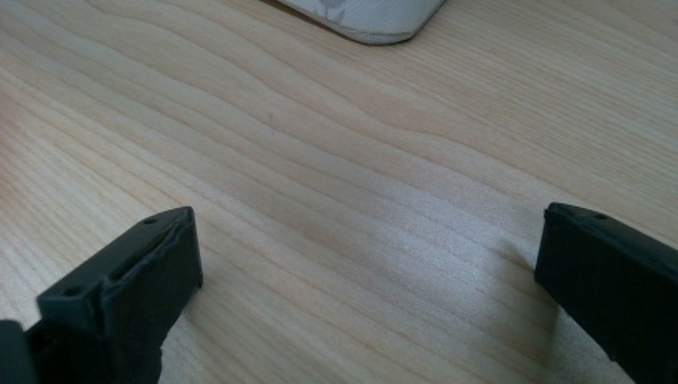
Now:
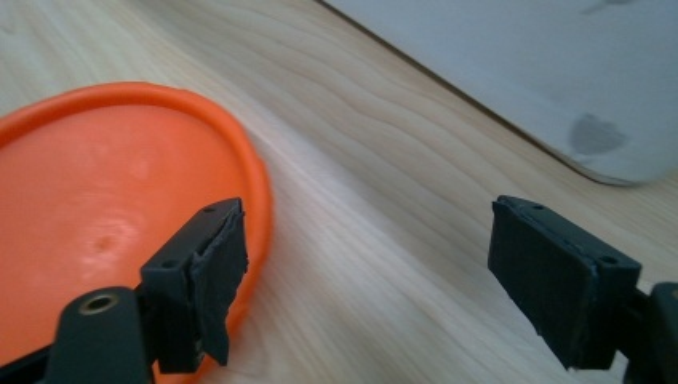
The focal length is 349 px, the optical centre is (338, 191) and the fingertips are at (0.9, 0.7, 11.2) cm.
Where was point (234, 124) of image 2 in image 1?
out of view
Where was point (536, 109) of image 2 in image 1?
out of view
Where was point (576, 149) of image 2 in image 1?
[324, 4]
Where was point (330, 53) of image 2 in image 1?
out of view
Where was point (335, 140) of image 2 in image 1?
[70, 43]
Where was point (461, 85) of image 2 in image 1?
out of view
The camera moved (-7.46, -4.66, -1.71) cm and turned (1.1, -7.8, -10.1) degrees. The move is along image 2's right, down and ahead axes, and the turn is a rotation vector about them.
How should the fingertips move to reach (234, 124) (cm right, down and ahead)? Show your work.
In image 1: out of view, so can't triangulate
Depth ≈ 15.9 cm
Right of the camera = (x − centre x) × depth / focal length = (234 − 338) × 15.9 / 349 = -4.7 cm
Down from the camera = (y − centre y) × depth / focal length = (124 − 191) × 15.9 / 349 = -3.1 cm
Offset = (right, down, depth) − fingertips = (-4.7, -3.1, 15.9) − (0.9, 0.7, 11.2) = (-5.6, -3.8, 4.7) cm
Would the fingertips close on that exact spot? no
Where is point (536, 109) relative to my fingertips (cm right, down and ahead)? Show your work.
In image 1: out of view, so can't triangulate
Depth ≈ 14.7 cm
Right of the camera = (x − centre x) × depth / focal length = (536 − 338) × 14.7 / 349 = 8.3 cm
Down from the camera = (y − centre y) × depth / focal length = (109 − 191) × 14.7 / 349 = -3.5 cm
Offset = (right, down, depth) − fingertips = (8.3, -3.5, 14.7) − (0.9, 0.7, 11.2) = (7.4, -4.2, 3.5) cm
Would the fingertips close on that exact spot? no
